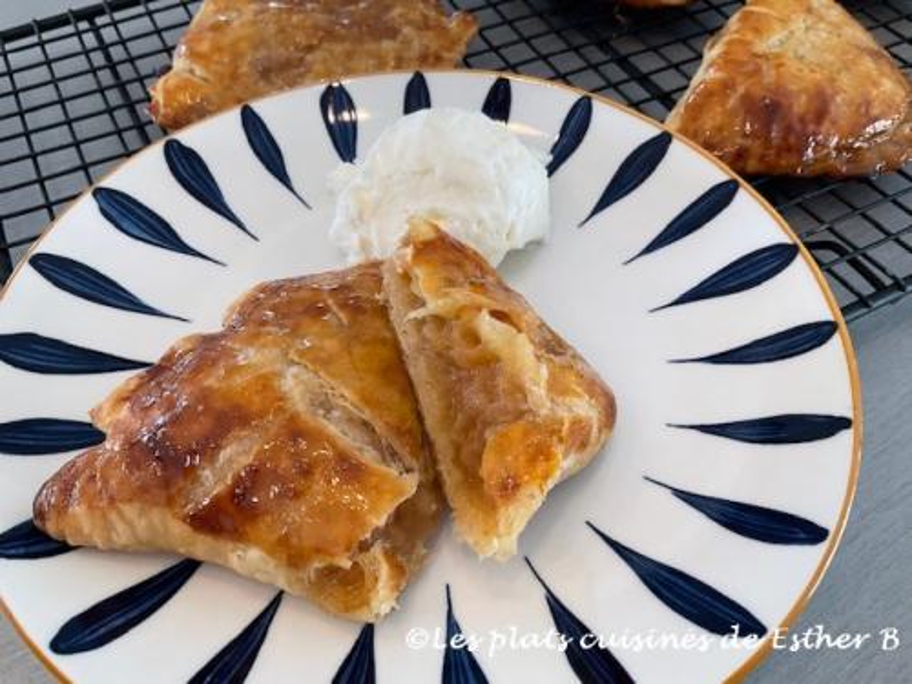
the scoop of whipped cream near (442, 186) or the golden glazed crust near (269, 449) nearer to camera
the golden glazed crust
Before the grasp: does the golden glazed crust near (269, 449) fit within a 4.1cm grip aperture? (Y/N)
N
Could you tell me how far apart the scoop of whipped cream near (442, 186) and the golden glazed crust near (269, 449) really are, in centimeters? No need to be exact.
13cm
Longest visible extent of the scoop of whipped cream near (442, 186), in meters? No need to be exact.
0.06m
